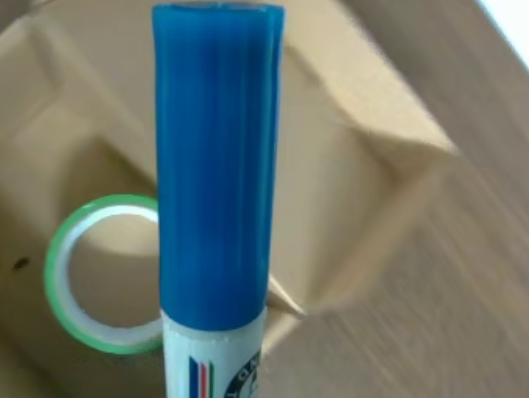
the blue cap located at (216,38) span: 1.6 inches
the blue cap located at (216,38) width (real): 0.6 inches
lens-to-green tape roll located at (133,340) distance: 12.3 inches
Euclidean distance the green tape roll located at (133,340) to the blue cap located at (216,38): 10.8 inches
